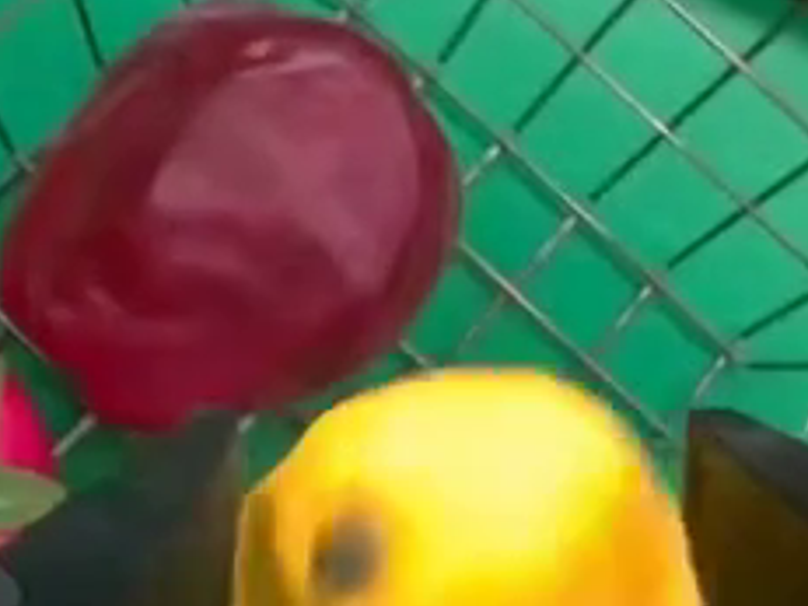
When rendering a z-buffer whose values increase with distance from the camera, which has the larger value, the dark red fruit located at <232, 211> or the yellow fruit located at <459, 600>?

The dark red fruit.

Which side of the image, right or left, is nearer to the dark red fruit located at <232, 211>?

Left.

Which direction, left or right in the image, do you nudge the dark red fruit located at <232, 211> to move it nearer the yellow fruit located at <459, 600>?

Right.

